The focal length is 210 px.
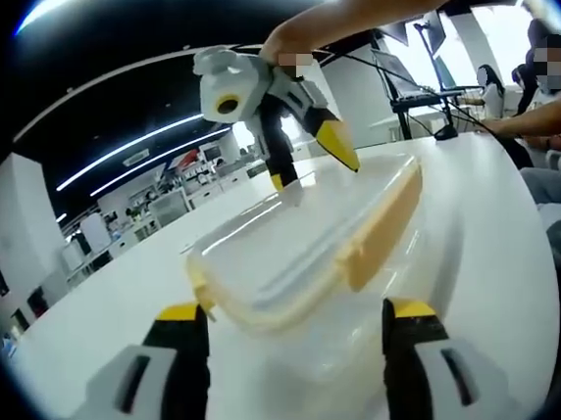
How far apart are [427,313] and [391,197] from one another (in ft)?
0.22

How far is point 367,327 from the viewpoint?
0.387 feet

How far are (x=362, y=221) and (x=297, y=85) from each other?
140 millimetres

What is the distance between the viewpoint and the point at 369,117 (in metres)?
4.23

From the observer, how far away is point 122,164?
14.570 feet

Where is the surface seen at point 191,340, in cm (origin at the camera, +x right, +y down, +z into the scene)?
(-3.6, 5.1, 6.5)

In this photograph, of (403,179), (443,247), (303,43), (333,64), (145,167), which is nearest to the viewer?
(403,179)

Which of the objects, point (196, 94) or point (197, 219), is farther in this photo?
point (196, 94)

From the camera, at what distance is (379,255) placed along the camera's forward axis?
8.9 centimetres

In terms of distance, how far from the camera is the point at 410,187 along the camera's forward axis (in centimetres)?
11.7

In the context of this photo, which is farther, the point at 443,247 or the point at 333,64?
the point at 333,64

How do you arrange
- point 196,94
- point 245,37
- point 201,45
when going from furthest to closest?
point 196,94
point 245,37
point 201,45

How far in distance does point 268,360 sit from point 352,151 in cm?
17.9

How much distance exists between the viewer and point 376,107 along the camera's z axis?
13.038ft

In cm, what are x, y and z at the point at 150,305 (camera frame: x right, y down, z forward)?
(-20.9, 15.3, 25.6)

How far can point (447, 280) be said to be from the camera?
113mm

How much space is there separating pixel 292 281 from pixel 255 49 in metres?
4.08

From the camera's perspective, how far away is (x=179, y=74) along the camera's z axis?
2613 mm

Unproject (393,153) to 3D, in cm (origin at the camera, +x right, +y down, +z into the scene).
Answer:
(32.3, -16.3, 51.4)

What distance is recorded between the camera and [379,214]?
0.307 feet

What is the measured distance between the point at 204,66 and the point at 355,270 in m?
0.22

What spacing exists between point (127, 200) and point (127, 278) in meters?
5.62

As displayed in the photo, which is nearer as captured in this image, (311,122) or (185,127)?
(311,122)
